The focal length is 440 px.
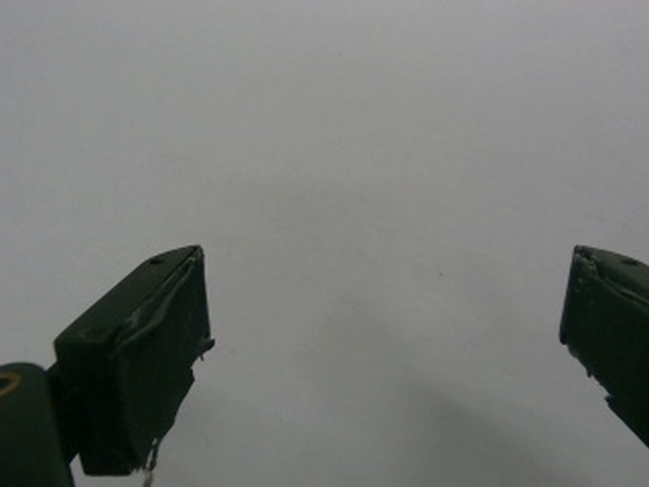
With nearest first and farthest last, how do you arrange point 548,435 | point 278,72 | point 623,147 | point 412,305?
point 548,435 → point 412,305 → point 623,147 → point 278,72

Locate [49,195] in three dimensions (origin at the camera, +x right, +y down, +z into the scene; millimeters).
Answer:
(-104, -18, 171)

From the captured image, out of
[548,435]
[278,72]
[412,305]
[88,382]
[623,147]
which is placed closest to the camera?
[88,382]

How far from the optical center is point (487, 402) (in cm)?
12.5

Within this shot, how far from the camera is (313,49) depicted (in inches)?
9.08

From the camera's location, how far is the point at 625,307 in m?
0.075

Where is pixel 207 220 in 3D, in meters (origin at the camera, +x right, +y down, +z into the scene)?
(-0.042, -0.009, 0.163)

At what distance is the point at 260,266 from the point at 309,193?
0.037 m

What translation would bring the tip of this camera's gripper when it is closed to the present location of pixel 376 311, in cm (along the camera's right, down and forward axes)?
(0.2, 1.3, 3.0)

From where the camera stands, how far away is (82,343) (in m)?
0.064

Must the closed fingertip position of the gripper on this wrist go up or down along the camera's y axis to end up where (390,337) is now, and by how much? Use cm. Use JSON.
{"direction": "down", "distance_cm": 2.1}

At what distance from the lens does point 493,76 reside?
21.8 cm

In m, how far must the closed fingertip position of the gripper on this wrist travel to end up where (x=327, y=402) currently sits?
0.041

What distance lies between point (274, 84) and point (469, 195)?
107 millimetres

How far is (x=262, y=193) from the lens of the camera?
171mm

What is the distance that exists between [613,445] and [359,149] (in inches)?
5.31

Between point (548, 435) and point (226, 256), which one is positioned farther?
point (226, 256)

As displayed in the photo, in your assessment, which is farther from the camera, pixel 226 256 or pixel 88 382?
pixel 226 256

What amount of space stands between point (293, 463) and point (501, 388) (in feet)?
0.209

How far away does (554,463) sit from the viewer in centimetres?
11.6

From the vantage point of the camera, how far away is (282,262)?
0.501ft

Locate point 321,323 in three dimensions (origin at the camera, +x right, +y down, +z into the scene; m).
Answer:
(-0.001, 0.025, 0.139)

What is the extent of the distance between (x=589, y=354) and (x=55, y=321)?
147mm

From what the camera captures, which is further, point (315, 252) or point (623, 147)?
point (623, 147)

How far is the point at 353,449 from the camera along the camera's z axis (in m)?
0.118

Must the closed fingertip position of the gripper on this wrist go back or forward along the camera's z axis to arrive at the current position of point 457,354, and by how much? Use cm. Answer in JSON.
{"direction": "forward", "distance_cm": 2.2}
